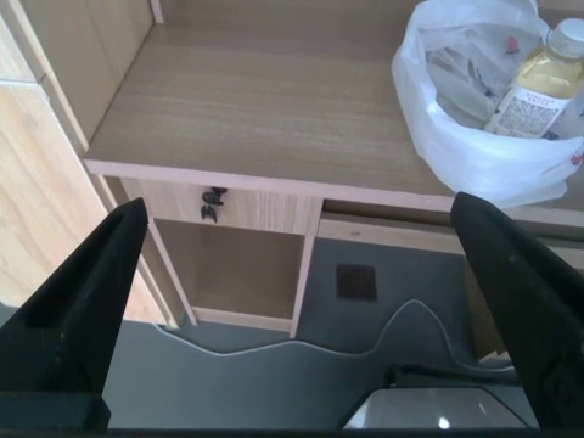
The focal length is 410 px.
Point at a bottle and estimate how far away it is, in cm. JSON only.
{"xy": [545, 86], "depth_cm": 40.6}
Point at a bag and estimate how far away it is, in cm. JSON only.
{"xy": [512, 170], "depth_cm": 40.8}
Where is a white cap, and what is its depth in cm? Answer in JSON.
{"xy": [574, 37], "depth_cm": 37.6}
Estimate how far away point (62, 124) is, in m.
0.484
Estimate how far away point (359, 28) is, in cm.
69.0
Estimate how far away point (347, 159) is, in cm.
51.6
